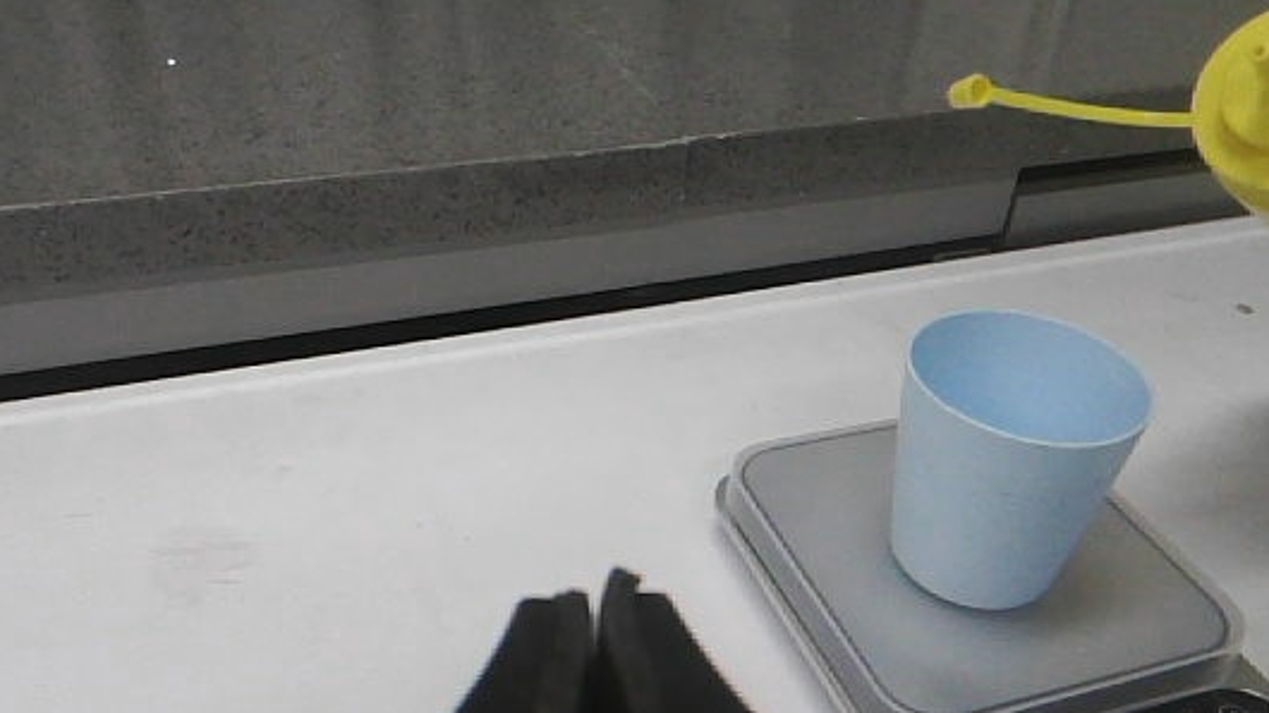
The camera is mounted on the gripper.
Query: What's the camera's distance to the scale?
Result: Roughly 16.0 in.
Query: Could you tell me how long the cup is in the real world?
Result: Roughly 4.0 in.
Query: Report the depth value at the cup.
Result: Roughly 13.9 in.
